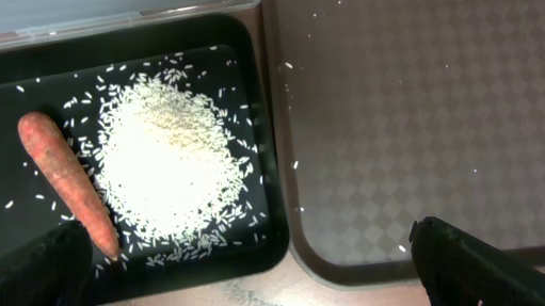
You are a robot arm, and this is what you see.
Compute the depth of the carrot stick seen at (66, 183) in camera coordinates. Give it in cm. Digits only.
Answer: 25.0
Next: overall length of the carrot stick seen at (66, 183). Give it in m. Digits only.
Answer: 0.128
